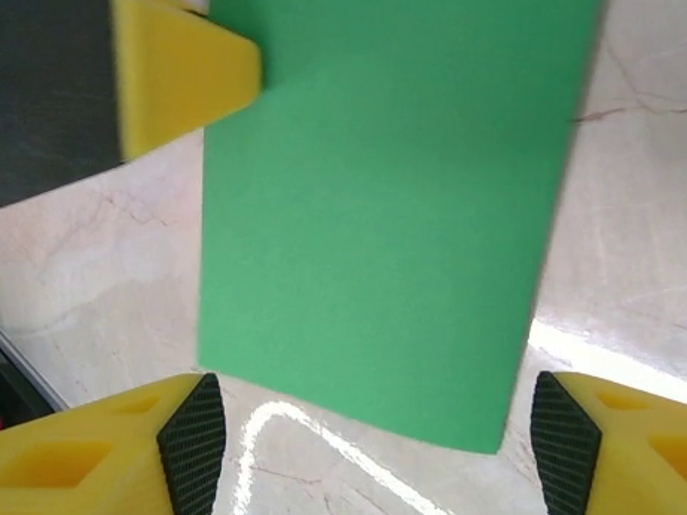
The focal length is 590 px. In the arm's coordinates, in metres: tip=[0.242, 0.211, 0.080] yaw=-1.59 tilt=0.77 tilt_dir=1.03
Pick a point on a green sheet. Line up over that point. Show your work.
Green sheet: pixel (431, 30)
Where the gripper would land: (558, 296)
Gap right in the image ≈ -0.029 m
Gap up in the image ≈ 0.067 m
Image right, in the arm's axes = (cos(yaw), sin(yaw)) = (cos(-1.59), sin(-1.59)) = (-0.019, -1.000)
Image up, in the arm's axes = (-sin(yaw), cos(yaw)) = (1.000, -0.019)
Move = gap right × image right + gap up × image up = -0.029 × (-0.019, -1.000) + 0.067 × (1.000, -0.019) = (0.068, 0.028) m
Target = tip + move = (0.242, 0.211) + (0.068, 0.028) = (0.310, 0.239) m
Length of the move = √(0.068² + 0.028²) = 0.074 m
Lined up before the move (within 0.02 m)? 0.074 ≥ 0.02, so no
